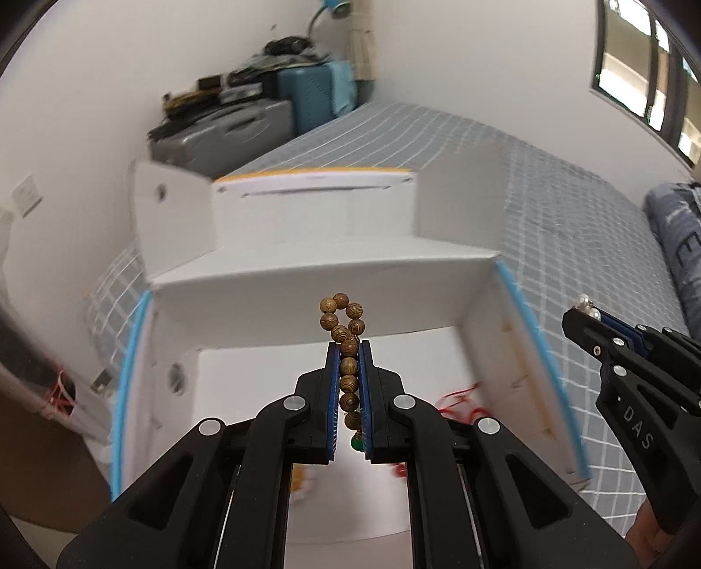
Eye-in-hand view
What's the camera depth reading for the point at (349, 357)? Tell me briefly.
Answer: 11.2 cm or so.
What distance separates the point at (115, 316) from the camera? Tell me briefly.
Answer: I'd estimate 30.1 cm.
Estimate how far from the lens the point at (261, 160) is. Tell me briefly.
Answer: 65.2 cm from the camera.
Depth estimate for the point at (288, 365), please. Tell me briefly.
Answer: The point at (288, 365) sits about 28.4 cm away.
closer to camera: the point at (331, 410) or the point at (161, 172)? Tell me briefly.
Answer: The point at (331, 410) is in front.
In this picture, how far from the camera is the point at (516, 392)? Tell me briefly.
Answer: Maybe 21.1 cm.
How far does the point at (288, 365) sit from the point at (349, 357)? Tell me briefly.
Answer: Approximately 19.3 cm.
